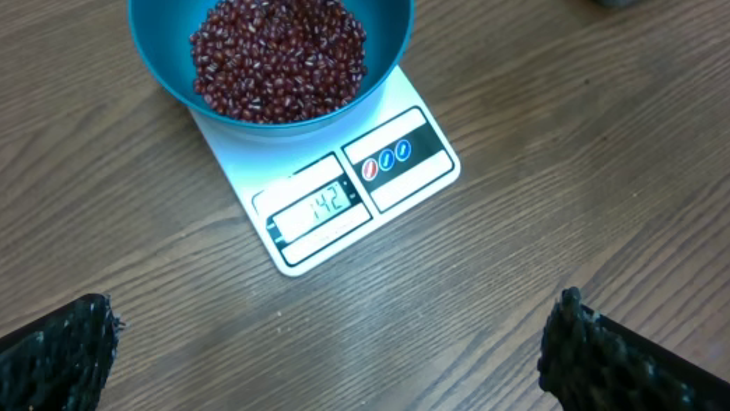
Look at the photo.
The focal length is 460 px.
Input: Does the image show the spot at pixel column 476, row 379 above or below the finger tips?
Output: Below
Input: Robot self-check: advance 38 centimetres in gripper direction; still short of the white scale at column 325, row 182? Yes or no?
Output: No
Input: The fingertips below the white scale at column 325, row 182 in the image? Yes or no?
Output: Yes
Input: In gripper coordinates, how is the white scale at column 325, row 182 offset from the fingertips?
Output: Left 0.8 centimetres, then down 8.3 centimetres, then forward 21.1 centimetres
